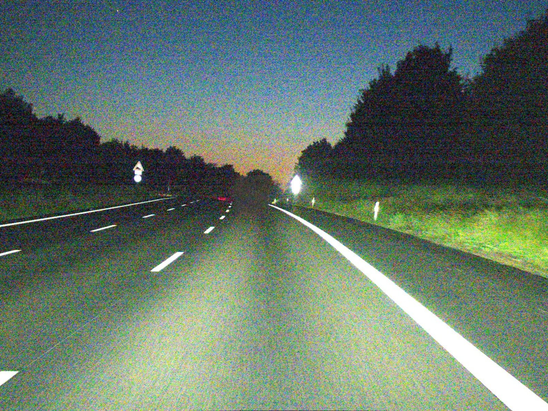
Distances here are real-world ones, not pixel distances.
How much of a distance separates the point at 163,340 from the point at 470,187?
48.0 meters

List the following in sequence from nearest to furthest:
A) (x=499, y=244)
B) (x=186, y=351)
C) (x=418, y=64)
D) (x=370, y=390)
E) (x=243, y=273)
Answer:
(x=370, y=390), (x=186, y=351), (x=243, y=273), (x=499, y=244), (x=418, y=64)

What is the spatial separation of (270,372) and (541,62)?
39.4 m

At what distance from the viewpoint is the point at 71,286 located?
17657 mm

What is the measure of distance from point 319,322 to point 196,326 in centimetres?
142

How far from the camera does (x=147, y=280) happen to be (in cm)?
1880

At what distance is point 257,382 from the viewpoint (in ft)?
30.2

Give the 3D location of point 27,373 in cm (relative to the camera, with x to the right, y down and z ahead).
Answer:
(-202, 137, 966)

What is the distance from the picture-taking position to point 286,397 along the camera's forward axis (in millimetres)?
8622

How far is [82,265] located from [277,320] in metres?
9.45

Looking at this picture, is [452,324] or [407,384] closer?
[407,384]

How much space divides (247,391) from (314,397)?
541mm

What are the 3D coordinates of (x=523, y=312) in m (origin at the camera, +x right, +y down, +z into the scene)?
(3.10, 1.32, 14.55)

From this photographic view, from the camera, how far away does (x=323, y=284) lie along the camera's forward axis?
18486 millimetres

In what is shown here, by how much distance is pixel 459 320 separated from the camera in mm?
13545

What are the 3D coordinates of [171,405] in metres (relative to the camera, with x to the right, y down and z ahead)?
(-0.72, 1.39, 8.20)

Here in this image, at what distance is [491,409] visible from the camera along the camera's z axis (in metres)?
8.19

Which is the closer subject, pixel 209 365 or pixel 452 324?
pixel 209 365

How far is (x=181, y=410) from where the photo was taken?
8049mm

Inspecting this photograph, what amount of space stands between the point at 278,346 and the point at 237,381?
84.8 inches

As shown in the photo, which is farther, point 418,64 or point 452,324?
point 418,64

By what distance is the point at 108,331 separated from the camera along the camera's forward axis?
12.3 m

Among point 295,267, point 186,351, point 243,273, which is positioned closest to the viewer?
point 186,351
